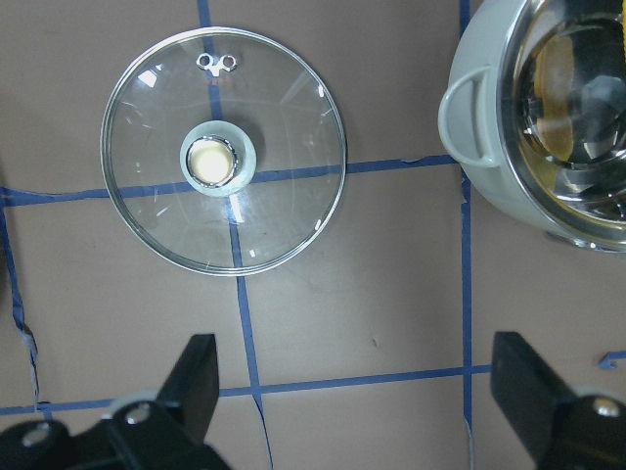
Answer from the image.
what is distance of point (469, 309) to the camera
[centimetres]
Maybe 49.2 centimetres.

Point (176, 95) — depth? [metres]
0.433 metres.

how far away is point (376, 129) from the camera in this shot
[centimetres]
44.5 centimetres.

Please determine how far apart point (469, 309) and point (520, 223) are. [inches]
Somewhere around 4.1 inches.

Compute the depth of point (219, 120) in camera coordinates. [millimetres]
About 407 millimetres.

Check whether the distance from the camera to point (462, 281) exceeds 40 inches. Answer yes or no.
no

